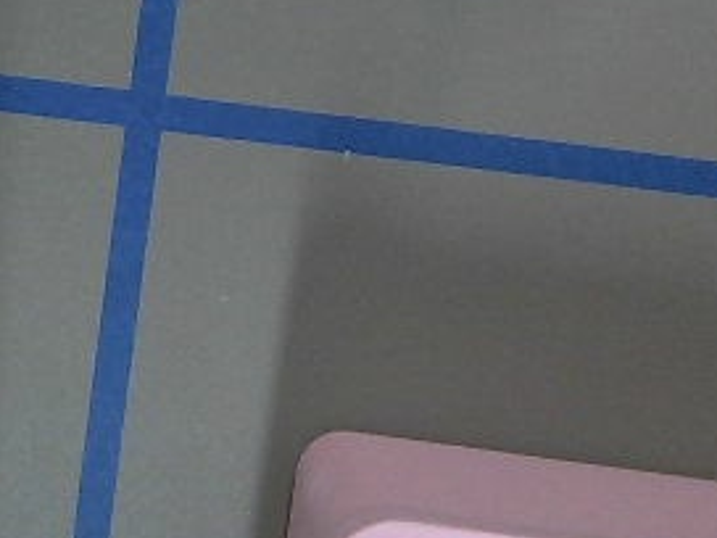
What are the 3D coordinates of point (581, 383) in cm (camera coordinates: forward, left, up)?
(35.9, -6.1, -3.1)

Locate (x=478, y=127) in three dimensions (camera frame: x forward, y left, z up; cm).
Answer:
(34.4, -3.3, 3.9)

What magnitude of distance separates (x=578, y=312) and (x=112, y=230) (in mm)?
132

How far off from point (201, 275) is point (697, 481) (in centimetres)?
14.7

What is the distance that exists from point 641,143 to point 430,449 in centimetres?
10.3

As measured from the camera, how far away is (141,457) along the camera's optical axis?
1.119 feet

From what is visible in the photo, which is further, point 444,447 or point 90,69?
point 444,447

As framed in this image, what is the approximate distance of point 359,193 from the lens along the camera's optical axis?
34.1 cm

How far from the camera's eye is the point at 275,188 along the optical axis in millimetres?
337

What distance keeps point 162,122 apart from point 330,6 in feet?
0.18

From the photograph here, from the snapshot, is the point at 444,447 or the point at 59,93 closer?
the point at 59,93

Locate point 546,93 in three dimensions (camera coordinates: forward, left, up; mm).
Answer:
(346, -52, 49)

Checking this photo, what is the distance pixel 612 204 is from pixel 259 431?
11.6 centimetres

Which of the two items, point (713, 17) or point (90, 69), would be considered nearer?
point (90, 69)

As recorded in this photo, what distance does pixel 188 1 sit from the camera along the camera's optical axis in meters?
0.33

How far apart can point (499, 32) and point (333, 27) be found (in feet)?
0.15

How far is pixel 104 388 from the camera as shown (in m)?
0.34

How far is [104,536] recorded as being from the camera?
0.34 m

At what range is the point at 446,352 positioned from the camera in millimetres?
351

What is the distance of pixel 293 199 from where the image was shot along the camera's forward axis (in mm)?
338

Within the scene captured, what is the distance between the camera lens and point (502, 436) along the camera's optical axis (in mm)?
358
